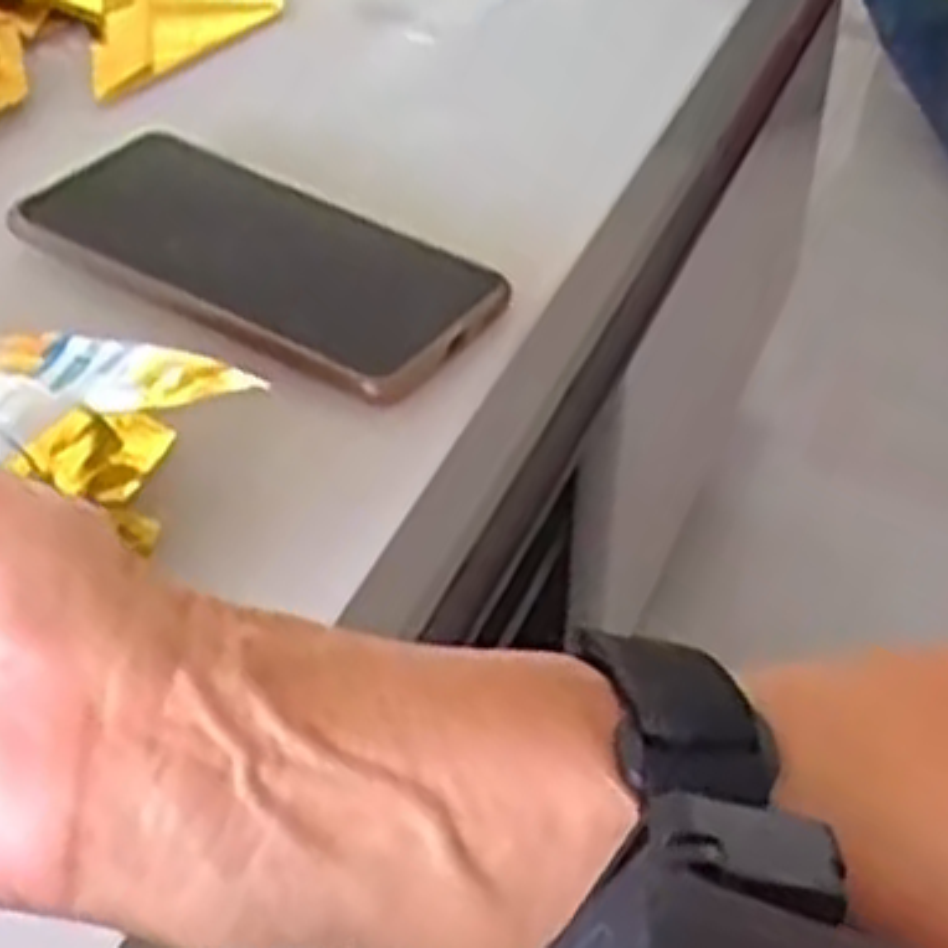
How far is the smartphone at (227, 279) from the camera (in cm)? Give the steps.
Edge pixels: (54, 182), (456, 351)
Actual size across the view: about 15.1 cm
Apparent size = sqrt((456 - 54)^2 + (351 - 182)^2) = 436 px
Focal length: about 1570 px
Depth = focal length * actual size / apparent size = 1570 * 15.1 / 436 = 54.4 cm
